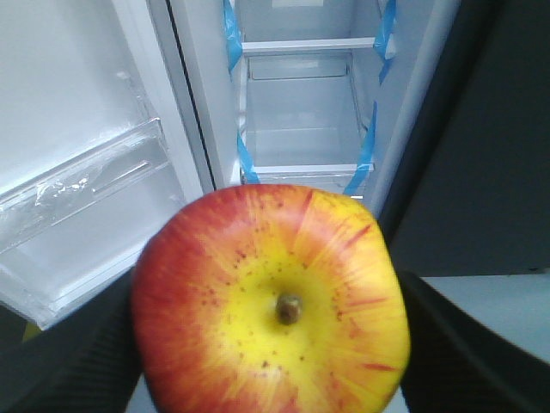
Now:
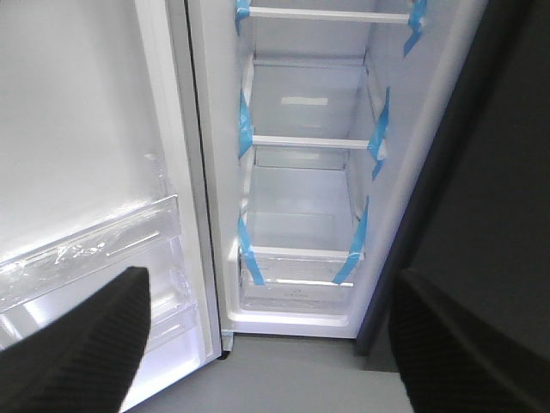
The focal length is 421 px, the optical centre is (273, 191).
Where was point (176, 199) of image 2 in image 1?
[159, 122]
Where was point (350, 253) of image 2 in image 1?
[358, 165]
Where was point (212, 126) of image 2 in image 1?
[192, 33]
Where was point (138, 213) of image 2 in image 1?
[119, 142]
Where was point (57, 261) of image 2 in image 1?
[37, 203]
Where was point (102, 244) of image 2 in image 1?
[85, 180]
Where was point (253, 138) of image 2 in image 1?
[244, 45]
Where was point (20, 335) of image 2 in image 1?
[23, 281]
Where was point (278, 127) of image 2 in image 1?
[272, 33]
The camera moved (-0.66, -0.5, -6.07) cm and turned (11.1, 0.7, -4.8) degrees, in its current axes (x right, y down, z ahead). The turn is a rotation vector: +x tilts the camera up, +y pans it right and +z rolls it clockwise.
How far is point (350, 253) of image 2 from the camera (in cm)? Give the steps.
Same point in image 1: (358, 165)
Lens distortion: small
Without the rotation = (358, 165) rotated by (-11.1, -0.7, 4.8) degrees = (352, 254)
Disparity in x = 352 - 350 = 2 px, too small to triangulate
Estimated depth ≈ 97.8 cm
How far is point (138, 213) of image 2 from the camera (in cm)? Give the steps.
Same point in image 1: (119, 142)
Lens distortion: small
Without the rotation = (119, 142) rotated by (-11.1, -0.7, 4.8) degrees = (115, 211)
Disparity in x = 115 - 138 = -23 px
Pixels from centre = 115 - 273 = -158 px
Depth = (focal length * move right - pixels from centre * move ahead) / disparity = (421 * (-0.66) - (-158) * (-6.07)) / (-23) = (-277.86 - 959.06) / (-23) = -1236.92 / (-23) = 53.8 cm
